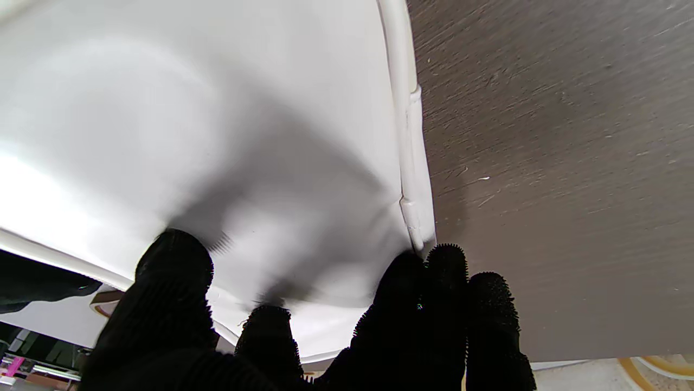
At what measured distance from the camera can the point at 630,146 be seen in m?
0.133

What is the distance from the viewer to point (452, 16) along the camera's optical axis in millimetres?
105

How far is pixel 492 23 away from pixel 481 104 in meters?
0.032

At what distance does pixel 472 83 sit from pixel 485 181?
0.057 metres

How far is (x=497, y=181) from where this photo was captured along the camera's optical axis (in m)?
0.156

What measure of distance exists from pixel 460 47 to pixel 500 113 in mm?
36

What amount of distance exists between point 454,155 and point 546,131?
1.58 inches

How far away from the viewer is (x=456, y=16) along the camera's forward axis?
10.5cm

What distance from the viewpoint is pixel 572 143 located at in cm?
13.6

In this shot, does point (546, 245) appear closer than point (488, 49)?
No

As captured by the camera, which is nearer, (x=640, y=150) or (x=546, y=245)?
(x=640, y=150)

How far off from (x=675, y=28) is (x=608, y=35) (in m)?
0.020

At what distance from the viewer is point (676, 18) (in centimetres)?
9.5

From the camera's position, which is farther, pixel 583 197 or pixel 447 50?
pixel 583 197

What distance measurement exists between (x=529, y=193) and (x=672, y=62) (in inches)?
2.88

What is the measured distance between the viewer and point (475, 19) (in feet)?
0.344

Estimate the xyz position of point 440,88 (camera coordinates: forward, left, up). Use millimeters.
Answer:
(125, -43, 50)

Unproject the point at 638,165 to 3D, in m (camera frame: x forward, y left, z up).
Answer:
(0.139, -0.143, 0.020)

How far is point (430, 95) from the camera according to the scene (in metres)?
0.127

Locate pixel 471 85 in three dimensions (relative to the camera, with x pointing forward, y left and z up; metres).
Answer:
(0.122, -0.055, 0.051)

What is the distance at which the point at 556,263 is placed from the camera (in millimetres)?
197
